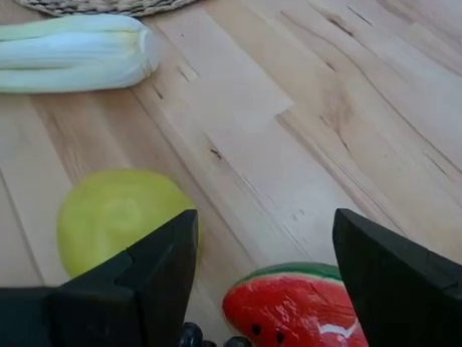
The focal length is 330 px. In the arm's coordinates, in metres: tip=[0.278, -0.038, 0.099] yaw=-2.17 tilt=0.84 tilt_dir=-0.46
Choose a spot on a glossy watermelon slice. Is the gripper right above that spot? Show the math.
Glossy watermelon slice: at (288, 307)
Going straight down, the gripper lands at: (280, 265)
Offset right in the picture ≈ 0.003 m
Offset up in the picture ≈ -0.021 m
Picture right, in the arm's axes = (cos(yaw), sin(yaw)) = (cos(-2.17), sin(-2.17)) = (-0.564, -0.826)
Picture up, in the arm's axes = (-sin(yaw), cos(yaw)) = (0.826, -0.564)
Move = offset right × picture right + offset up × picture up = 0.003 × (-0.564, -0.826) + (-0.021) × (0.826, -0.564) = (-0.019, 0.009) m
Goal = tip + move = (0.278, -0.038) + (-0.019, 0.009) = (0.259, -0.029) m
Length of the move = √((-0.019)² + 0.009²) = 0.021 m
Lined up (within 0.02 m)? 0.021 ≥ 0.02, so no
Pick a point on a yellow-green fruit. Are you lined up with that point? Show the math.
Yellow-green fruit: at (117, 216)
Going straight down, the gripper lands at: (280, 265)
Offset right in the picture ≈ -0.075 m
Offset up in the picture ≈ 0.018 m
Picture right, in the arm's axes = (cos(yaw), sin(yaw)) = (cos(-2.17), sin(-2.17)) = (-0.564, -0.826)
Picture up, in the arm's axes = (-sin(yaw), cos(yaw)) = (0.826, -0.564)
Move = offset right × picture right + offset up × picture up = -0.075 × (-0.564, -0.826) + 0.018 × (0.826, -0.564) = (0.057, 0.052) m
Goal = tip + move = (0.278, -0.038) + (0.057, 0.052) = (0.335, 0.014) m
Length of the move = √(0.057² + 0.052²) = 0.077 m
Lined up (within 0.02 m)? 0.077 ≥ 0.02, so no
